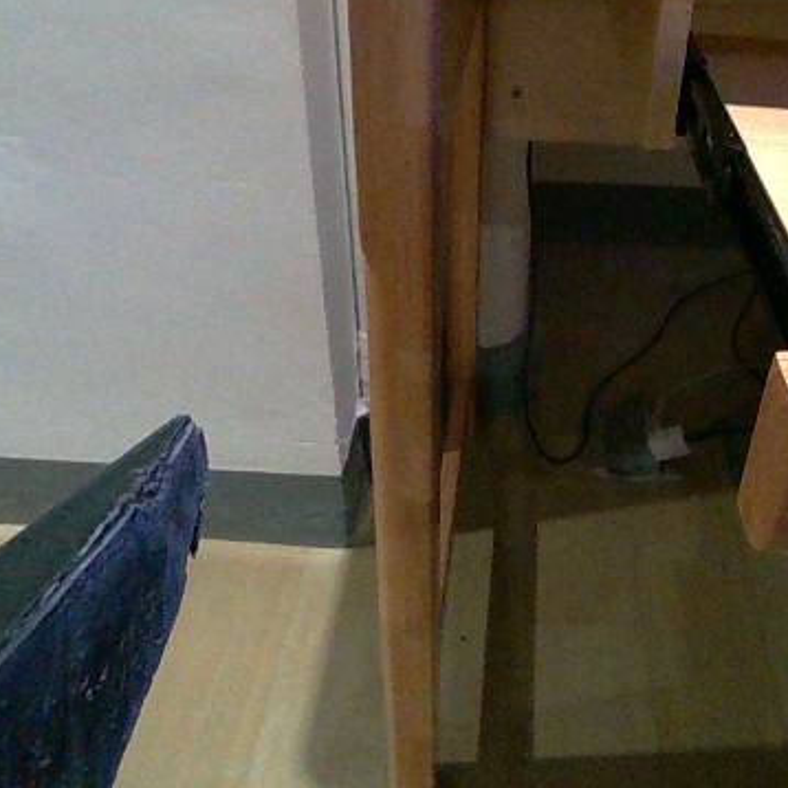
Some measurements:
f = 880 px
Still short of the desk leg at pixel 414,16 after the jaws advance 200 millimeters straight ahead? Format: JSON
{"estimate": true}

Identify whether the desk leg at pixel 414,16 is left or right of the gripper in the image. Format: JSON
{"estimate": "left"}

